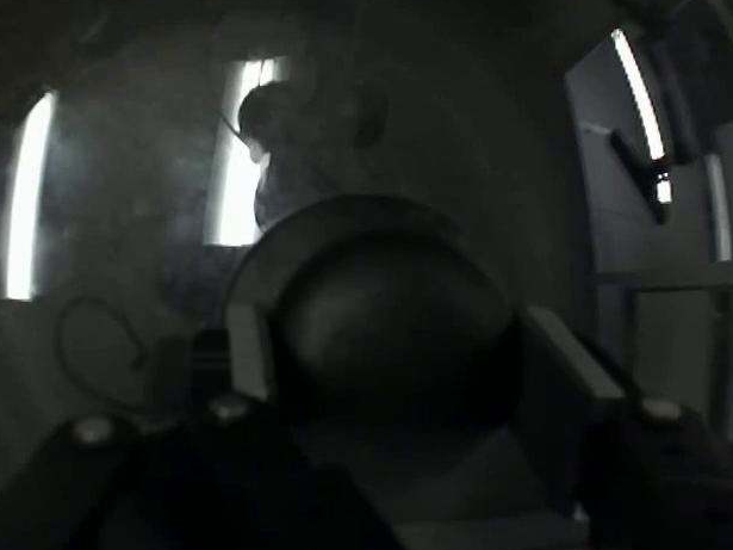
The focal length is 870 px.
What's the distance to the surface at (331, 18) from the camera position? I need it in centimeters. 22.6 cm.
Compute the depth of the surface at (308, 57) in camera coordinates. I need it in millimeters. 225 mm.
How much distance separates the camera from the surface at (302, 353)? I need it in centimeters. 16.3 cm.
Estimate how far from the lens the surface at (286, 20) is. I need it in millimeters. 223 mm.
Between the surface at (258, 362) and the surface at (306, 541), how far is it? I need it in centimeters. 5.1 cm.
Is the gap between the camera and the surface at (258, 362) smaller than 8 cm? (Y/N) N.
